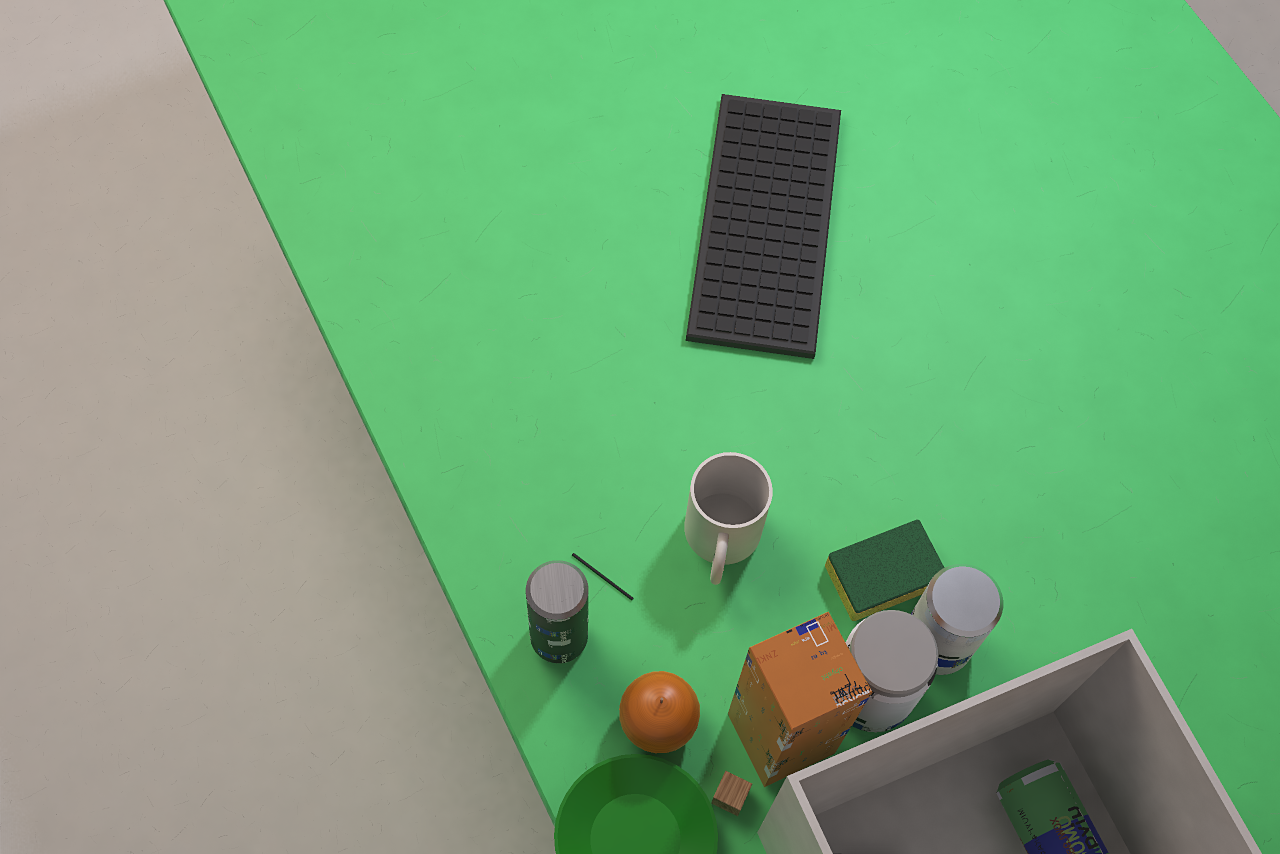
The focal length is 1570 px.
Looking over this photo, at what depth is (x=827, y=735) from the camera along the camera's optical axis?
1296 mm

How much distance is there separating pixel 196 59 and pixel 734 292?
646 mm

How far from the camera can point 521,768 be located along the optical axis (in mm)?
2030

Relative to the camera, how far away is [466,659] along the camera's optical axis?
2090mm

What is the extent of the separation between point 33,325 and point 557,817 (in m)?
1.330

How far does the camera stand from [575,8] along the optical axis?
5.734 ft

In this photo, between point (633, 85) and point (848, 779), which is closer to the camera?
point (848, 779)

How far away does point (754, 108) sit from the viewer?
66.01 inches

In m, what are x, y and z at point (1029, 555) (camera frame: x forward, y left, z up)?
(1.487, -0.370, -0.122)

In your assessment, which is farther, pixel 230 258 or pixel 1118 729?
pixel 230 258

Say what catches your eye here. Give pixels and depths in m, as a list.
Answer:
- keyboard [765,227]: 1.617 m
- jar [892,666]: 1.308 m

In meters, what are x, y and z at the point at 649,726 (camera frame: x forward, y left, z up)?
(1.343, -0.008, -0.257)

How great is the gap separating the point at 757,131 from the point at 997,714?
0.690 metres

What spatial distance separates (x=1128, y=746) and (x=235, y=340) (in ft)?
4.771

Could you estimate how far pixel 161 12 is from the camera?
253.1 cm

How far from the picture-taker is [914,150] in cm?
168.1

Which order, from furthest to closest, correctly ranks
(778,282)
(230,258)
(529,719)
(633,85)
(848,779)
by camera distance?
1. (230,258)
2. (633,85)
3. (778,282)
4. (529,719)
5. (848,779)

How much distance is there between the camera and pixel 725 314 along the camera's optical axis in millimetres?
1569
